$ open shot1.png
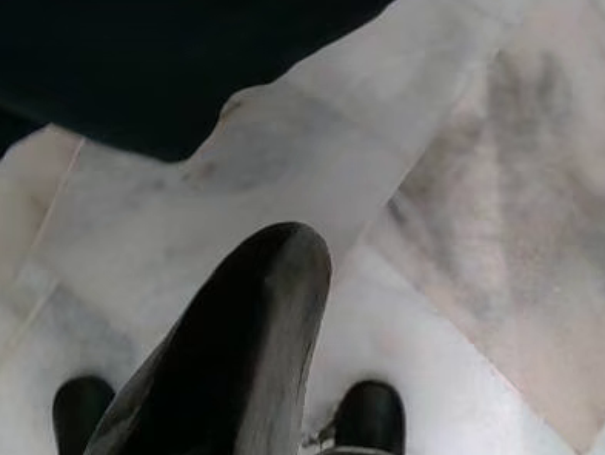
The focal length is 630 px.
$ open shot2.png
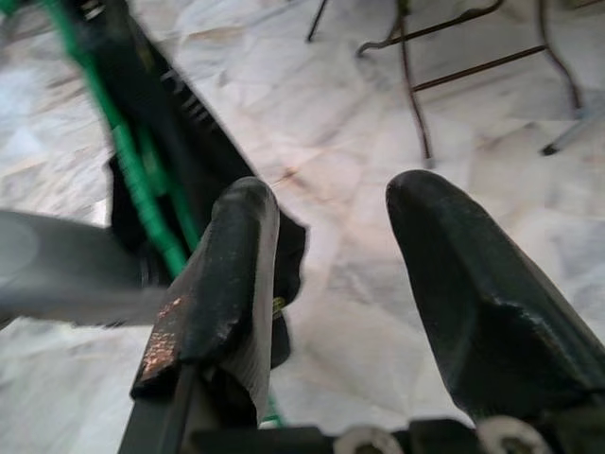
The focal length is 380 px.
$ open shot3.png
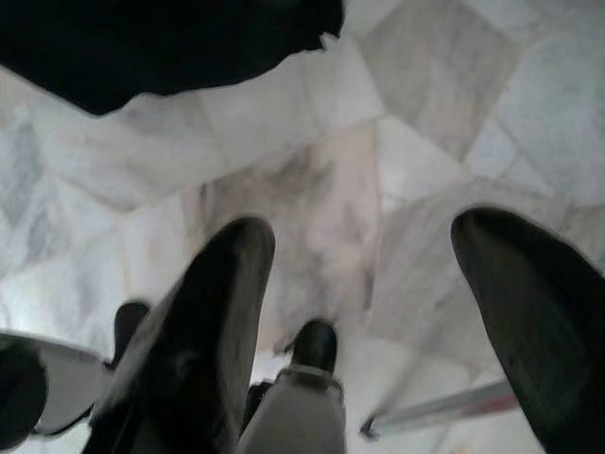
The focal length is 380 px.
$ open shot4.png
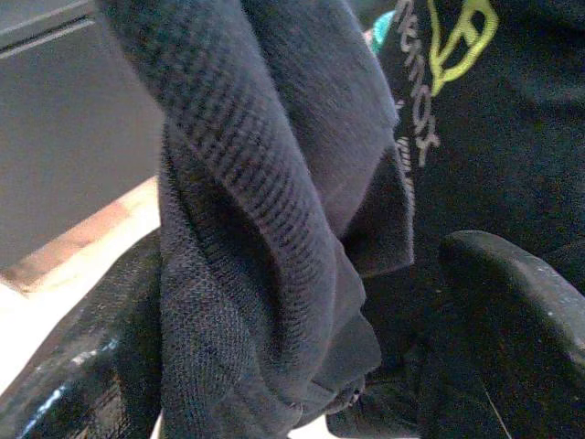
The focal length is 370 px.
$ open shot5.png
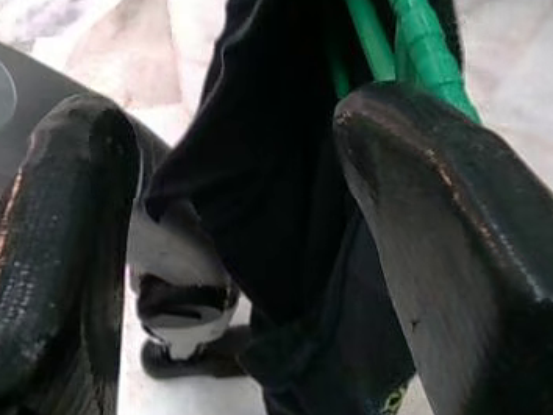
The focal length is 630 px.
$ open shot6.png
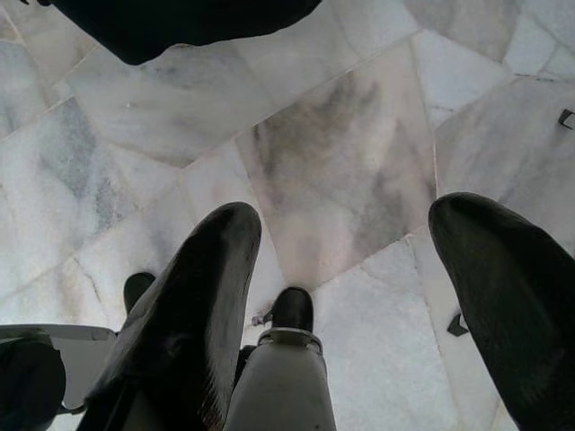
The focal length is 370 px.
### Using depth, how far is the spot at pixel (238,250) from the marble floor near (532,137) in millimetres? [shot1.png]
617 millimeters.

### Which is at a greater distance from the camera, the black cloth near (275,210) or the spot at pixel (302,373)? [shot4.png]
The spot at pixel (302,373).

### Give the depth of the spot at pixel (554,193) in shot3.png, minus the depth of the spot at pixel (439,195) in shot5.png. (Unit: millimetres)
598 millimeters.

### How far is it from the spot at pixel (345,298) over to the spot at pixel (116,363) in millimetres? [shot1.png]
249 millimeters.

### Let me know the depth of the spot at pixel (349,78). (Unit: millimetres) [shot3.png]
701 millimeters.

